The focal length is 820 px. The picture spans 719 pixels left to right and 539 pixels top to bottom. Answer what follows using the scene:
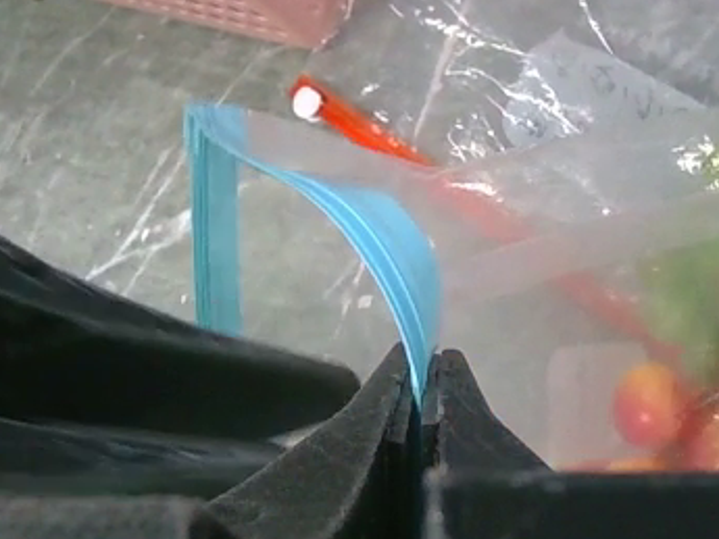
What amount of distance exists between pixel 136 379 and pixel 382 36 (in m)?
0.25

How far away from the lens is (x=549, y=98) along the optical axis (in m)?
0.34

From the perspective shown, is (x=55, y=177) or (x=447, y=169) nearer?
(x=447, y=169)

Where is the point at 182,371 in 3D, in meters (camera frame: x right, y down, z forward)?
(-0.040, 0.024, 0.196)

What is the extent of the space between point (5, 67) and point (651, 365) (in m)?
0.45

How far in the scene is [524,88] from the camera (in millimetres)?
346

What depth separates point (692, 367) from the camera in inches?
11.05

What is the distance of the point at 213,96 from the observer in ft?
1.46

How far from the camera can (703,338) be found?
281 mm

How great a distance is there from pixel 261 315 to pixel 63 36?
255 millimetres

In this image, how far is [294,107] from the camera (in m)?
0.40

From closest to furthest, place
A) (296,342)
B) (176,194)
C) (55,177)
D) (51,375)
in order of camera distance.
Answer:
(51,375) → (296,342) → (176,194) → (55,177)

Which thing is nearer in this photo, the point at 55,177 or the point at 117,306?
the point at 117,306

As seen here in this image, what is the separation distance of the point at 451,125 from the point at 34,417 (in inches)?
8.71

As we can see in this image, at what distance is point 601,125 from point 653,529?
11.95 inches

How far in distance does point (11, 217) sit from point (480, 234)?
303mm

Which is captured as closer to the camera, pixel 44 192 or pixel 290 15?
pixel 290 15

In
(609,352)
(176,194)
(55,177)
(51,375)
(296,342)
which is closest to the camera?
(51,375)

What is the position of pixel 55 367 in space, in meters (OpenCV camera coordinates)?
(-0.067, 0.022, 0.193)

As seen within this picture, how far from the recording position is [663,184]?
0.30 metres

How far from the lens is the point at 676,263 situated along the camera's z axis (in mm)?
291

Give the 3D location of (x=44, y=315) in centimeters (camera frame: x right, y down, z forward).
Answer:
(-6.7, 1.0, 18.5)

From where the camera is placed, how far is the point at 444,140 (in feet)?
1.18
